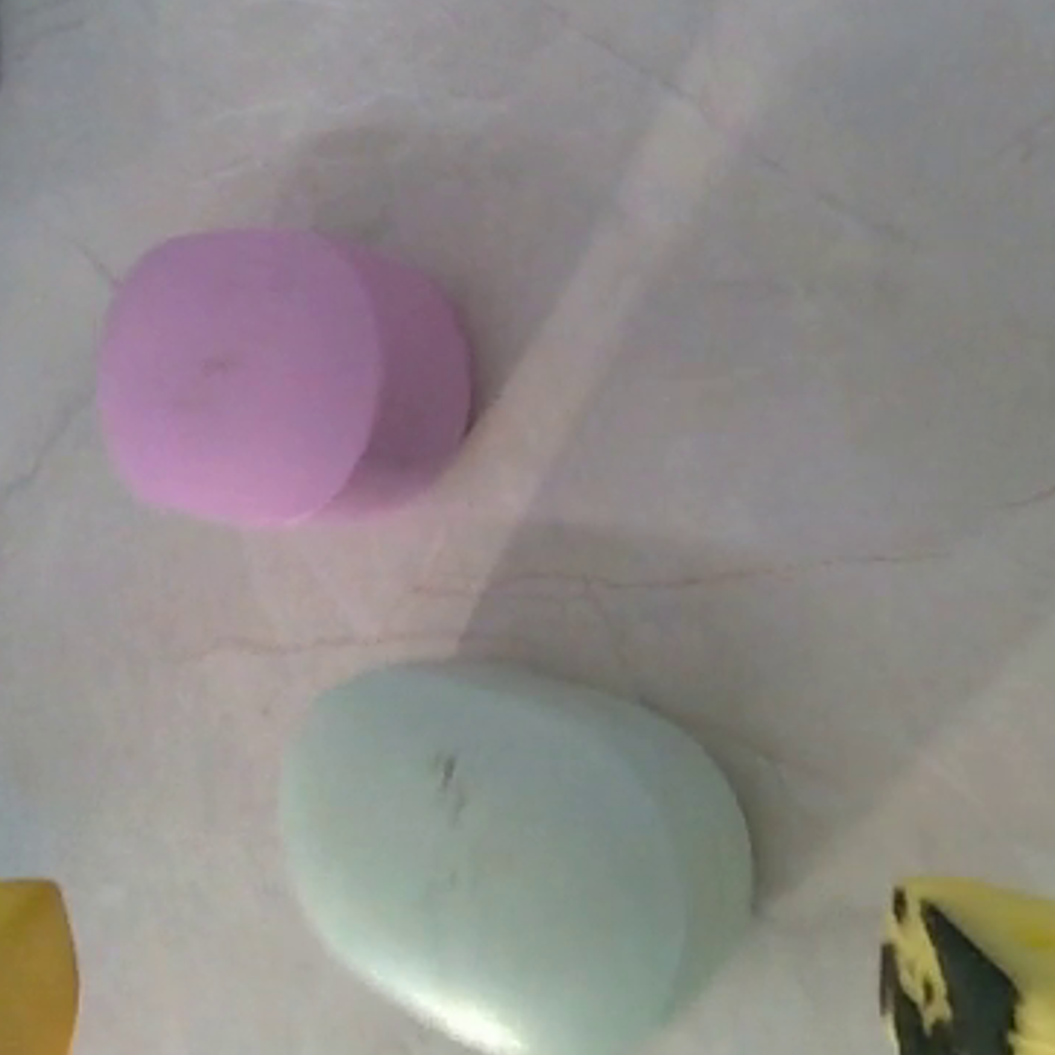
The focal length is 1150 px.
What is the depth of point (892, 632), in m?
0.128
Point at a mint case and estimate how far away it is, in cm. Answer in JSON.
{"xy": [515, 860], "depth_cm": 12.7}
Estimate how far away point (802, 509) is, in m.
0.135
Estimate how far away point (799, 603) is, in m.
0.135
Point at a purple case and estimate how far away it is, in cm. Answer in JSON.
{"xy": [282, 372], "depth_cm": 15.1}
